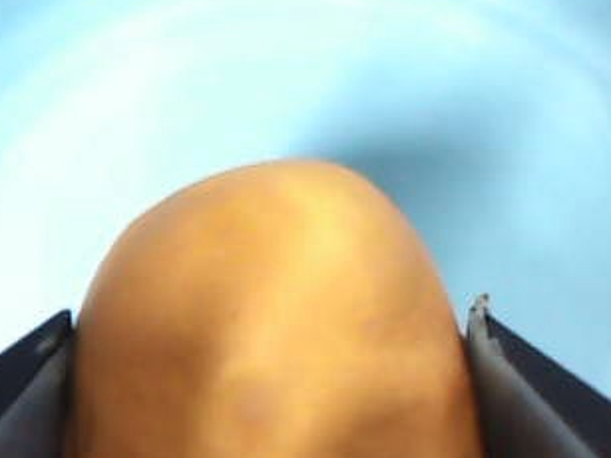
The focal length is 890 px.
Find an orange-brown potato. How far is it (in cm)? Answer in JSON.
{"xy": [271, 403], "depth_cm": 9.2}
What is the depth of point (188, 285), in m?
0.102
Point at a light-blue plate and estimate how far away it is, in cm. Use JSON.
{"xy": [596, 170], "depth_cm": 17.6}
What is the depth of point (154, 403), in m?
0.097
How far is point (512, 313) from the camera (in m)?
0.175
